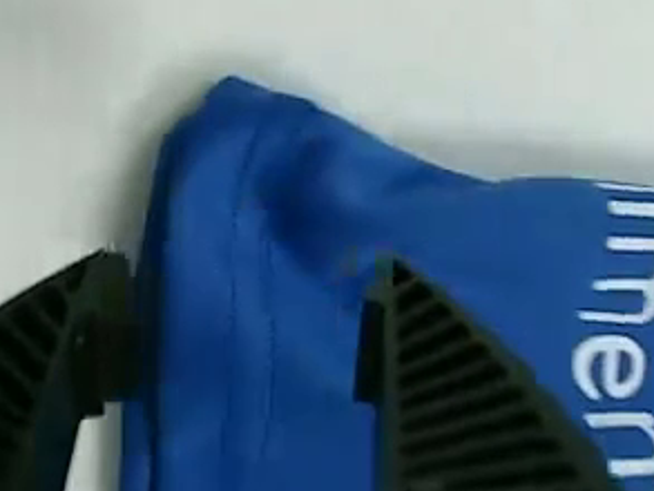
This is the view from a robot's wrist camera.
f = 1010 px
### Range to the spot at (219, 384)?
168mm

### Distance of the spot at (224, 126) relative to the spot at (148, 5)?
24mm

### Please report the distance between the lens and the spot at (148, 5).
159mm

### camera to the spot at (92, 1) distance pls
157mm

